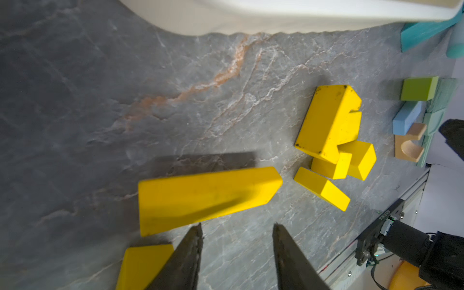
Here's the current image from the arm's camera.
Is the long yellow block located at column 336, row 100 inside 7cm of the manipulator's finger tips? (yes/no)
Answer:
No
